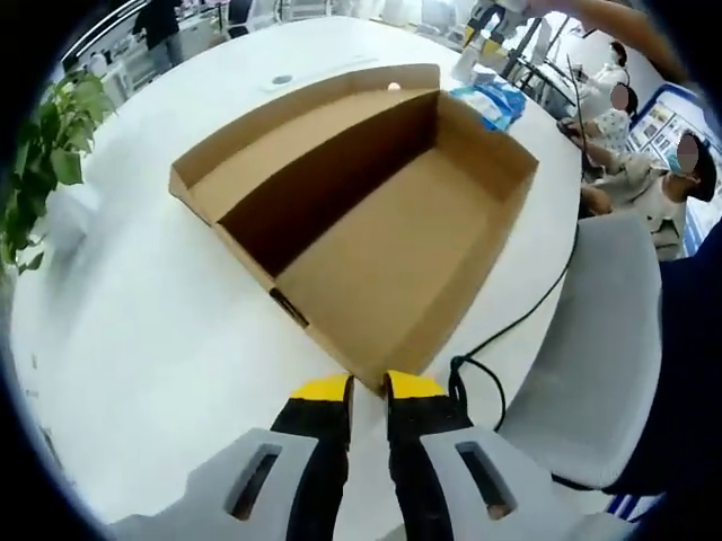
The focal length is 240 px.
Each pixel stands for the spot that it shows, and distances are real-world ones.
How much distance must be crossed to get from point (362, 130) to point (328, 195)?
7.1 centimetres

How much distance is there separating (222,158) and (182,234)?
102 millimetres

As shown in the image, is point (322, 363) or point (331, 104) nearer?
point (322, 363)

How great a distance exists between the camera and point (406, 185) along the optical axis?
26.7 centimetres

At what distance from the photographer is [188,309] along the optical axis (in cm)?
18.6

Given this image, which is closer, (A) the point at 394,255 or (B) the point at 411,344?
(B) the point at 411,344

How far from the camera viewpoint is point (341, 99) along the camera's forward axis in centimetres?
28.4

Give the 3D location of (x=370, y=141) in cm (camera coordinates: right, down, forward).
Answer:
(0.1, -12.4, 21.0)

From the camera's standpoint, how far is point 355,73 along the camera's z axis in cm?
28.1

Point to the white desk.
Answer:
(135,338)

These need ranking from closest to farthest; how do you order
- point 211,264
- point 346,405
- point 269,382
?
point 346,405, point 269,382, point 211,264

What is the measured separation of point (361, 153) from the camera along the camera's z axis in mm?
214

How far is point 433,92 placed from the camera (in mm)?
223

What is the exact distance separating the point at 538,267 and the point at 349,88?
1.267 feet

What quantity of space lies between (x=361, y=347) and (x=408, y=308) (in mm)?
57

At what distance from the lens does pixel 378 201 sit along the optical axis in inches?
9.93

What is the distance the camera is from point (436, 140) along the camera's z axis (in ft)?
0.94

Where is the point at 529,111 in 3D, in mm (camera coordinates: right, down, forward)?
(471, -464, 465)
